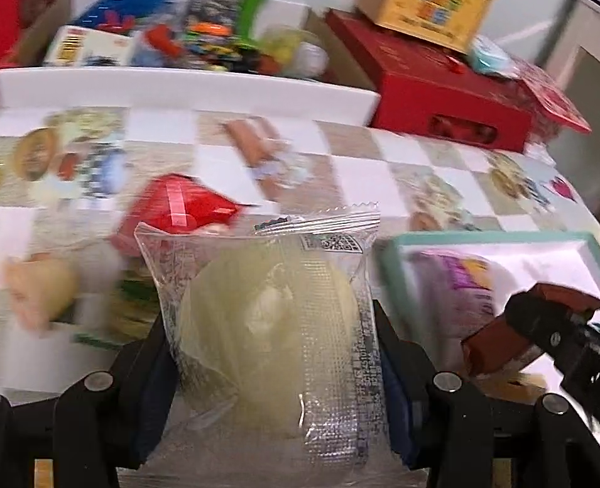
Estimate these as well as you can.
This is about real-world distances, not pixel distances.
<question>Point 235,63 and point 172,213: distance?</question>
<answer>352mm</answer>
<question>Estimate how far from the lens point 51,56 is.</question>
<answer>336mm</answer>
<question>I'm checking: point 546,119 further than 300mm from the camera? (Y/N)</question>
<answer>Y</answer>
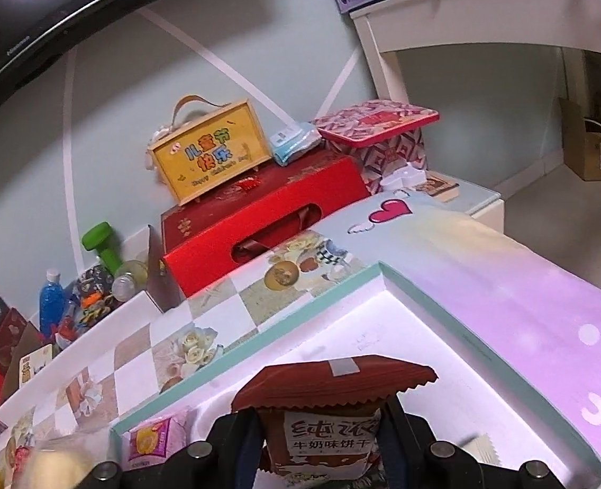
<question>Point 552,321 and point 197,38: distance?</question>
<answer>734mm</answer>
<question>Estimate how far from the lens point 537,350 is.</question>
<answer>171mm</answer>
<question>I'm checking: point 197,38 further than 400mm from the camera? (Y/N)</question>
<answer>Y</answer>
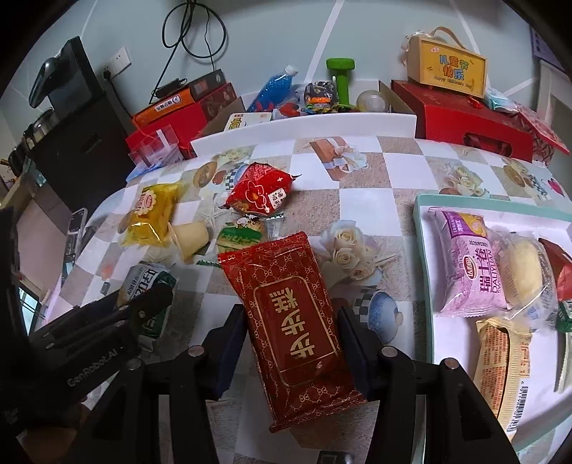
<question>Point 118,173 and point 148,220: distance?</question>
<answer>459mm</answer>
<question>Estimate how far from the lens point 241,213 is.</question>
<answer>215mm</answer>
<question>I'm checking: point 134,240 further than 400mm from the camera? (Y/N)</question>
<answer>N</answer>
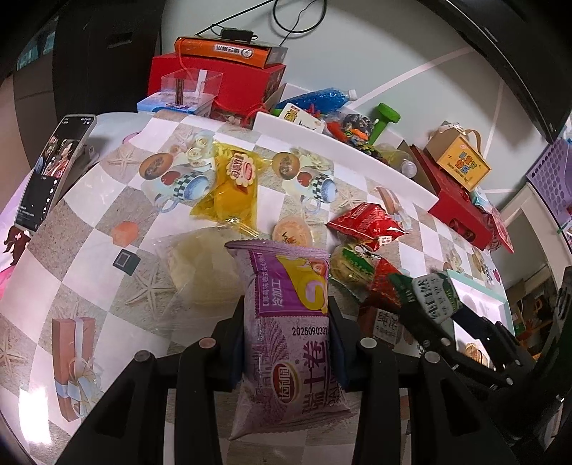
<question>Point 301,376 and point 432,357: distance?</question>
<answer>53mm</answer>
<question>Estimate how far from the lens point 432,357 is.</question>
<answer>62mm</answer>
<question>I'm checking: point 301,376 further than 43mm from the camera? (Y/N)</question>
<answer>Y</answer>
